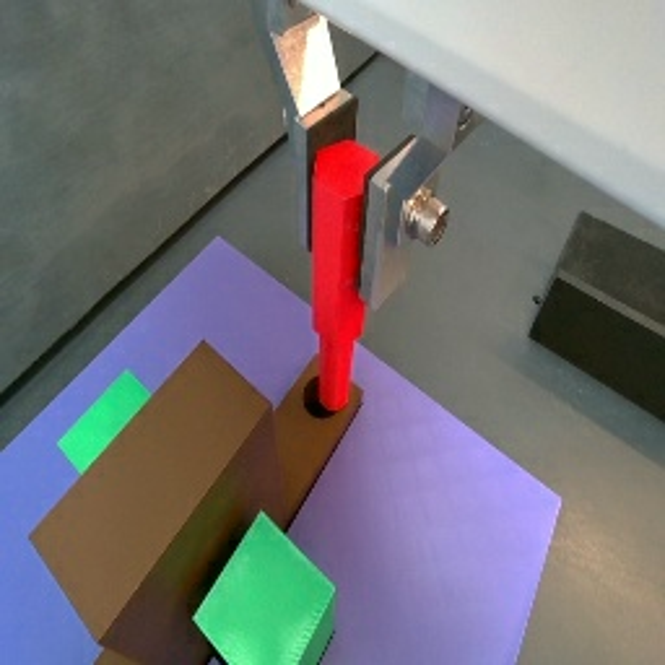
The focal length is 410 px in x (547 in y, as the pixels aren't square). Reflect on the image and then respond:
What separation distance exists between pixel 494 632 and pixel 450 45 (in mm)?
165

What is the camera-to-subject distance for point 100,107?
0.311 metres

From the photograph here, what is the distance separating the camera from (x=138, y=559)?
99 mm

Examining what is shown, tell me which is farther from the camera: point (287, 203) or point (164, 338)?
point (287, 203)

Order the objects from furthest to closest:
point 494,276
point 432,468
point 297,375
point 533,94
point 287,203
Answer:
point 287,203
point 494,276
point 297,375
point 432,468
point 533,94

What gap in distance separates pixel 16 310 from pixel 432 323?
0.294m

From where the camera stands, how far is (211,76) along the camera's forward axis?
14.45 inches

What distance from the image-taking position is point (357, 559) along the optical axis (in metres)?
0.176

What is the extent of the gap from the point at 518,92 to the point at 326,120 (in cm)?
7.8

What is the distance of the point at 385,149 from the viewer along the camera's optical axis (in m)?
0.417

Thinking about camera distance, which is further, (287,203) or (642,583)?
(287,203)

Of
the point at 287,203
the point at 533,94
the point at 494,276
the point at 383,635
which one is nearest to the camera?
the point at 533,94

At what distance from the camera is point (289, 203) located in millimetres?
373

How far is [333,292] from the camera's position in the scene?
0.487ft

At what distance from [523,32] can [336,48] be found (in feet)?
1.500

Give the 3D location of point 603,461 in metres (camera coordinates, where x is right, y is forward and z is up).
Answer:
(0.178, 0.256, -0.060)

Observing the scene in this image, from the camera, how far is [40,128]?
0.286 m

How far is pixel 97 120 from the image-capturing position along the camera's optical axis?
30.9cm

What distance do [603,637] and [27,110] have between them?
16.97 inches

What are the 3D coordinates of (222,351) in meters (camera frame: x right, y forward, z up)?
(-0.057, 0.227, -0.007)

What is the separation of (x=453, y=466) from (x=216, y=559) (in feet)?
0.388

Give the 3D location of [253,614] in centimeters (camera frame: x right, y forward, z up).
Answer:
(-2.0, 11.5, -6.0)

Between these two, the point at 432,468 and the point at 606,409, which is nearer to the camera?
the point at 432,468
